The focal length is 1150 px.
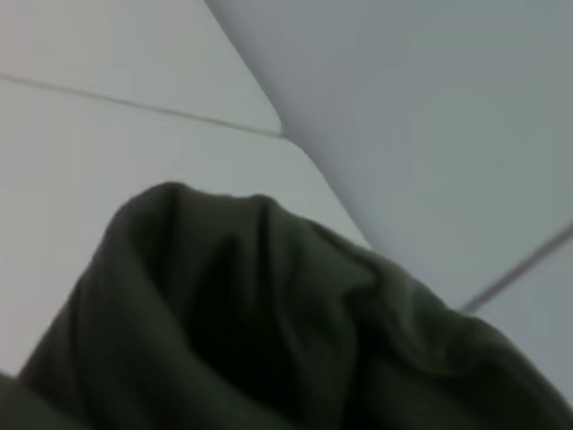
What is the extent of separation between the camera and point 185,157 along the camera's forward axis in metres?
0.68

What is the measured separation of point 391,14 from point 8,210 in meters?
0.41

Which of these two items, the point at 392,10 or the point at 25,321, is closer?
the point at 25,321

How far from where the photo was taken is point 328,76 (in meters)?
0.85

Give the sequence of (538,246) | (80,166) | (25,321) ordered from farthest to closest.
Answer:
(538,246), (80,166), (25,321)

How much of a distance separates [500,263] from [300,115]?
0.19 m

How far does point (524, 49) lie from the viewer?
30.97 inches

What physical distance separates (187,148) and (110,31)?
0.09m

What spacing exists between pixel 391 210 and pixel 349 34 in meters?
0.13

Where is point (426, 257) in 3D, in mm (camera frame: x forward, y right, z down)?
(818, 100, 31)

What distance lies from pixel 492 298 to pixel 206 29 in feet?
0.94

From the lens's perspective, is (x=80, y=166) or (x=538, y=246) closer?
(x=80, y=166)

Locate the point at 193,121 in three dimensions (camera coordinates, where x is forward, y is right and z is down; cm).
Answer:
(72.1, -5.8, -5.8)

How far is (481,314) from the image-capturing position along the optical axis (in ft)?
2.63

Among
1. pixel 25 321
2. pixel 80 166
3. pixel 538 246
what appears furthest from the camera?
pixel 538 246

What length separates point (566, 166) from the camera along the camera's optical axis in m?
0.78

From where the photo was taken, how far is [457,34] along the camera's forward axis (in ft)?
2.65

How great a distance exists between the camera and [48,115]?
57.9 centimetres

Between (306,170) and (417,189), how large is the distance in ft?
0.27

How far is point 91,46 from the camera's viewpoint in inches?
26.46

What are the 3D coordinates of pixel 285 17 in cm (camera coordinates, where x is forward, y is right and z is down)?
(86.8, -0.1, -14.9)

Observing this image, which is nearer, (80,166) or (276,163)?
(80,166)

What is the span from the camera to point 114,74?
67.1cm
